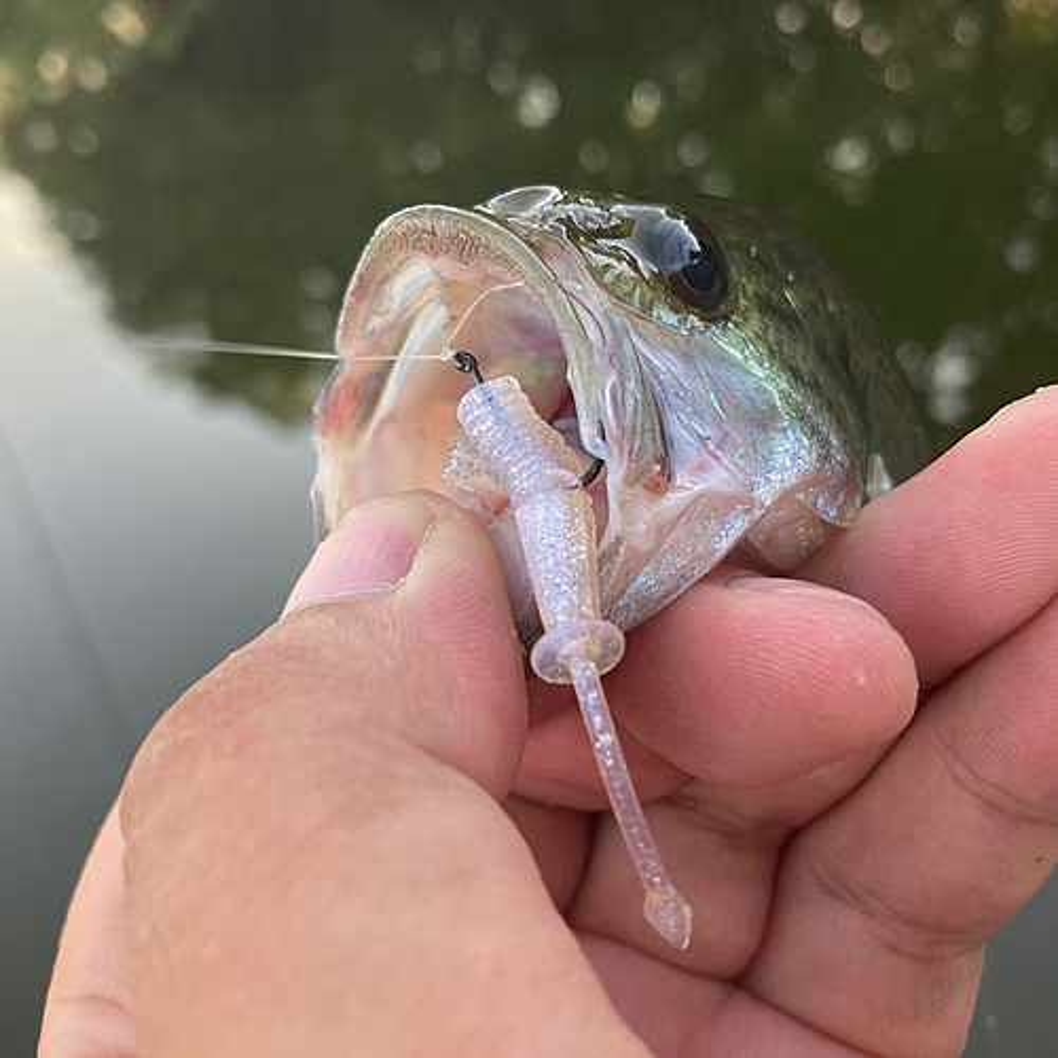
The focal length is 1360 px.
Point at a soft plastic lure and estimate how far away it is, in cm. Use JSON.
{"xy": [568, 597], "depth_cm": 12.0}
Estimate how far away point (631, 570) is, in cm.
13.3
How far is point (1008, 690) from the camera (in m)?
0.152
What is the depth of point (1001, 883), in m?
0.162
